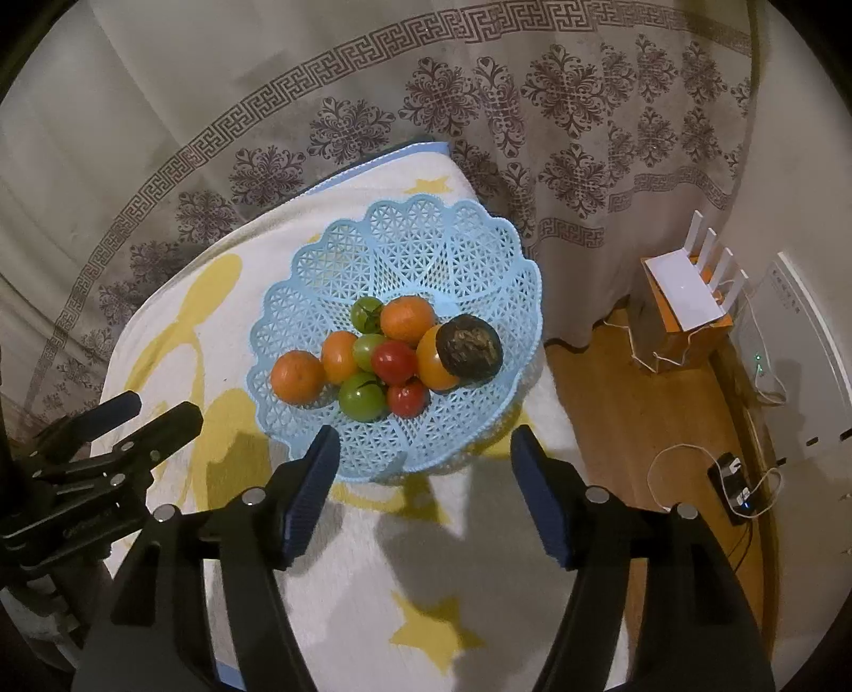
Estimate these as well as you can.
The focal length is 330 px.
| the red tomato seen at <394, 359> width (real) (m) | 0.028 |
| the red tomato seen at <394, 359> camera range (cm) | 19.7 |
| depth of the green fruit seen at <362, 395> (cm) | 21.0 |
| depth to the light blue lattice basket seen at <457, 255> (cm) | 24.8 |
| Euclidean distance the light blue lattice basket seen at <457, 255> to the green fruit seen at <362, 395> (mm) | 128 |
